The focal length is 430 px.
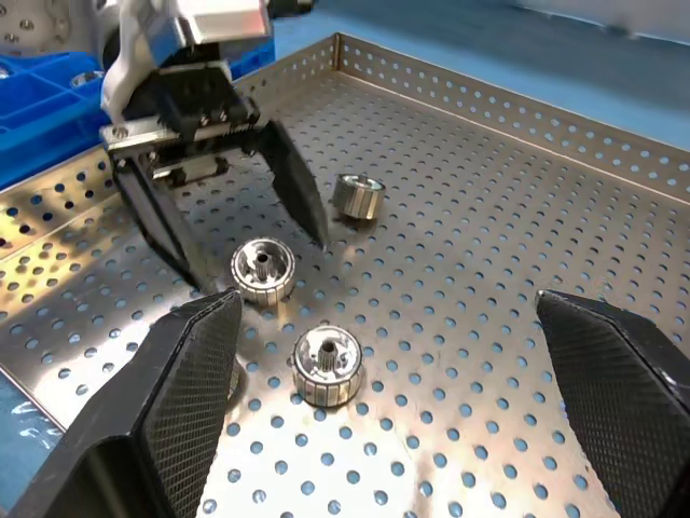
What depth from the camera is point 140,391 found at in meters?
0.062

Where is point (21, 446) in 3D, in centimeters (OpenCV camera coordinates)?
(-14.1, 8.3, 18.5)

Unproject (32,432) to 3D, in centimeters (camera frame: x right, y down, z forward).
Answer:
(-13.8, 7.8, 18.9)

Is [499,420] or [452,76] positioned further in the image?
[452,76]

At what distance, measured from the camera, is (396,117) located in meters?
0.415

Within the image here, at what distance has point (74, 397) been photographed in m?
0.203

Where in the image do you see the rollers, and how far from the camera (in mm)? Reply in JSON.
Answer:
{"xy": [326, 366], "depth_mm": 203}

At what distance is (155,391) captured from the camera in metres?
0.063

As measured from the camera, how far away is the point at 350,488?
0.188m

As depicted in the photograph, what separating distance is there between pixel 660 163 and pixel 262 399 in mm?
378

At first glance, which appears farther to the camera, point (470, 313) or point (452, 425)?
point (470, 313)

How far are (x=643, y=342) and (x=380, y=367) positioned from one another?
171 mm

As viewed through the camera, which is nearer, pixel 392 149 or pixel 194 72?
pixel 194 72

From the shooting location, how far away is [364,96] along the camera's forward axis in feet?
1.435

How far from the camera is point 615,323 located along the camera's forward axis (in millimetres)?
75

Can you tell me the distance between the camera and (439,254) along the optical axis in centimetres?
29.7

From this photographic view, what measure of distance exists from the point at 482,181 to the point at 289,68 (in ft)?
0.703

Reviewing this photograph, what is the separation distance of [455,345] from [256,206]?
0.558ft
